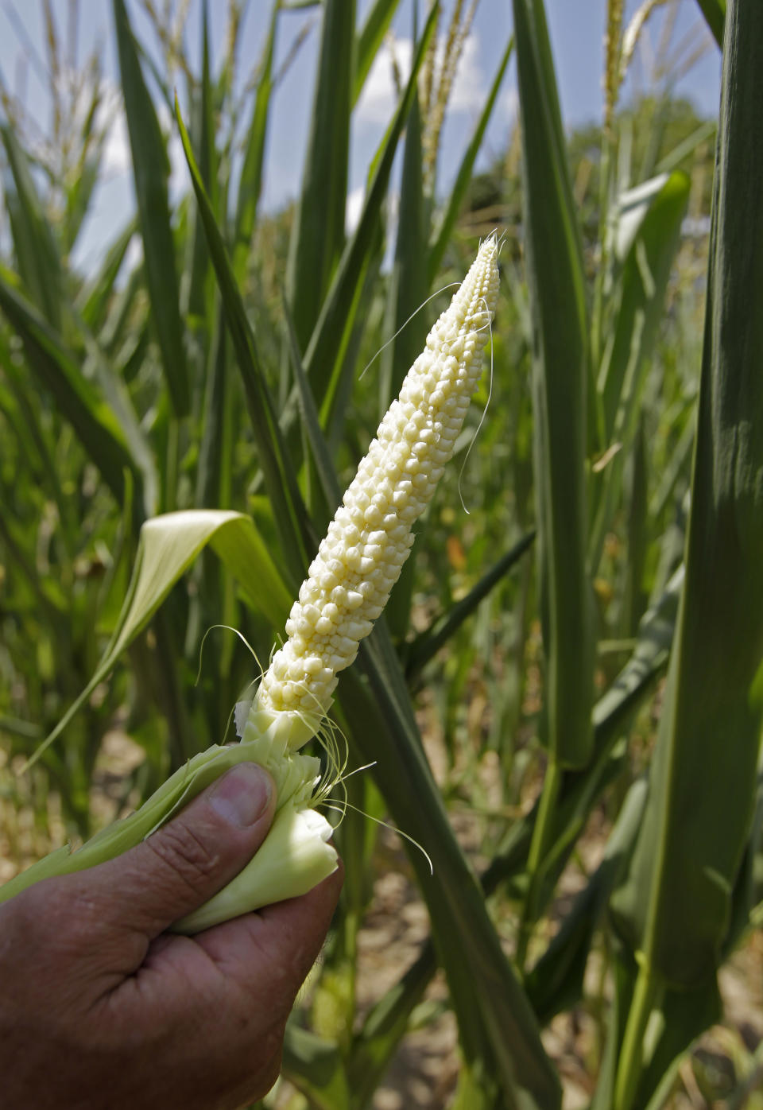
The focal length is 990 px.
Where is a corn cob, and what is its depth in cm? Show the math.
Pixel: (378, 512)
Edges: (258, 729), (493, 237)
Apparent span = √((493 − 258)² + (729 − 237)²) = 545 px
Physical span ≈ 16.0 cm
Distance = focal length × physical span ÷ apparent span = 990 × 16.0 ÷ 545 = 29.1 cm
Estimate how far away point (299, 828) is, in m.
0.304
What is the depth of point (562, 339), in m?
0.418
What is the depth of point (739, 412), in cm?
34.6
